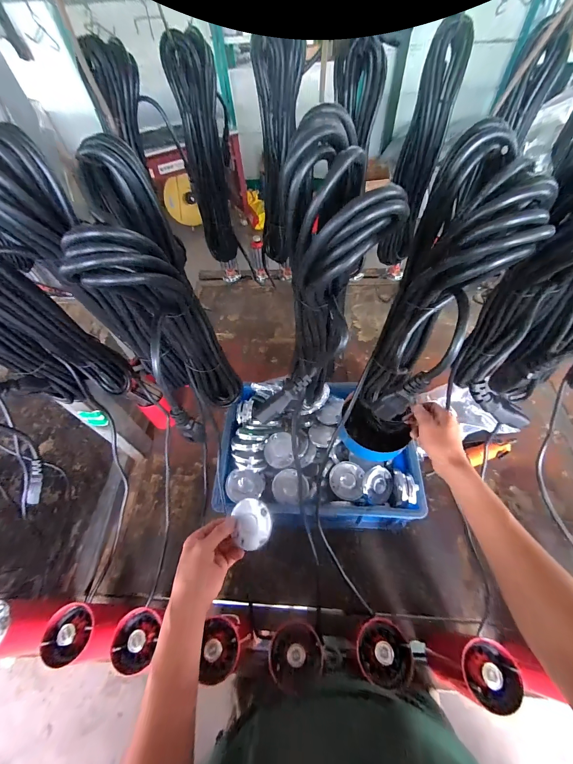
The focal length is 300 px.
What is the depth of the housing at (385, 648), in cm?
43.2
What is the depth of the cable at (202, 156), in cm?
54.5
